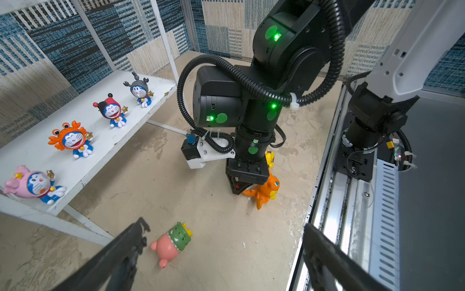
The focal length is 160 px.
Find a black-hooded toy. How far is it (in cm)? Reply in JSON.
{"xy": [110, 109], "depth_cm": 25.6}
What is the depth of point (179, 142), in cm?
46.6
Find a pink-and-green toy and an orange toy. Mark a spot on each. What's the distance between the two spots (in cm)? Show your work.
Pink-and-green toy: at (173, 241), depth ≈ 27.9 cm
Orange toy: at (264, 192), depth ≈ 31.7 cm
Difference in the image plane ≈ 17.8 cm
Depth difference = 31.7 - 27.9 = 3.8 cm
Distance = √(difference in the image plane² + depth difference²) = √(17.8² + 3.8²) = 18.2 cm
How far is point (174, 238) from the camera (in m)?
0.281
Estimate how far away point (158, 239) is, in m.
0.319
